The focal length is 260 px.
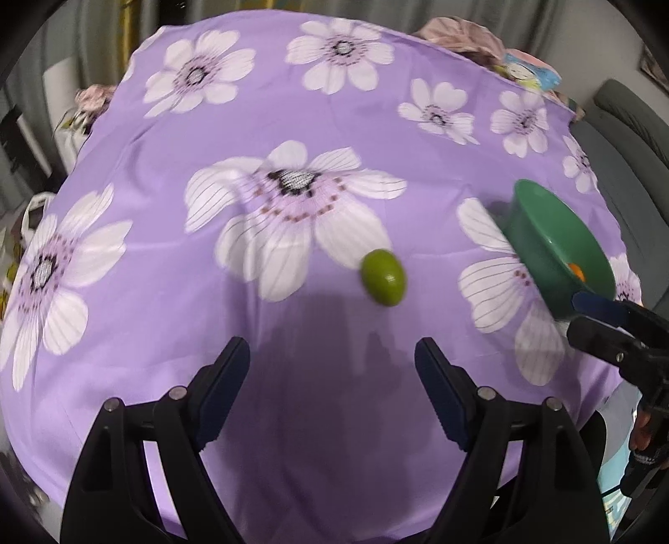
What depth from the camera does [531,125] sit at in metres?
0.510

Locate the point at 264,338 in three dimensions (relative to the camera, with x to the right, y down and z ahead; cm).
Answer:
(-4.9, 4.5, 16.7)

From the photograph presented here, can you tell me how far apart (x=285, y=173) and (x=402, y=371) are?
20.2 centimetres

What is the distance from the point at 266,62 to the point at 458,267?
1.778 feet

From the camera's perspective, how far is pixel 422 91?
502 mm

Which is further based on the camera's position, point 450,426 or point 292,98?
point 292,98

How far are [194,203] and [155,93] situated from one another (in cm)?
43.6

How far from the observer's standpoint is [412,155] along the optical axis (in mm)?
359

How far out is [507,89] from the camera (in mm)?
468

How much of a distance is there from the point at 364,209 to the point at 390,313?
0.111m

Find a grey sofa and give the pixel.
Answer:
(627, 138)

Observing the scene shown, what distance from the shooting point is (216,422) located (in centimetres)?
7.0

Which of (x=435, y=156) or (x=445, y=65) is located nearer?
(x=435, y=156)

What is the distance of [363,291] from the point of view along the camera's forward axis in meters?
0.207

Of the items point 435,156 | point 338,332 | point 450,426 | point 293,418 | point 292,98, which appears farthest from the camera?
point 292,98

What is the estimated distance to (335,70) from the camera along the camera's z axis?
0.435 m

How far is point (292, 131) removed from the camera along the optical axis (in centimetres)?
34.8

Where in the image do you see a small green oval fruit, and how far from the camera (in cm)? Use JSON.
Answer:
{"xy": [383, 278], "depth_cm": 18.9}

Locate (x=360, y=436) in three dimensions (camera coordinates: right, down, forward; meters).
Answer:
(0.016, 0.104, 0.139)

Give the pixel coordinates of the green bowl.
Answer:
(543, 234)
